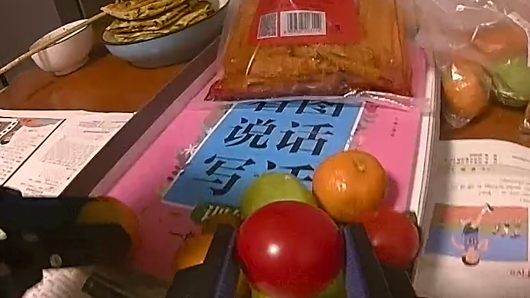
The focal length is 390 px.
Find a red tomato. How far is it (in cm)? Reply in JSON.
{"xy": [288, 244], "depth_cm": 10.7}
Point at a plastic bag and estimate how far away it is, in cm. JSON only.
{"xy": [312, 27], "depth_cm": 30.7}
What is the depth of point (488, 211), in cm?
21.6
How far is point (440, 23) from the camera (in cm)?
28.0
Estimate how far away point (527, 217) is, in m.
0.202
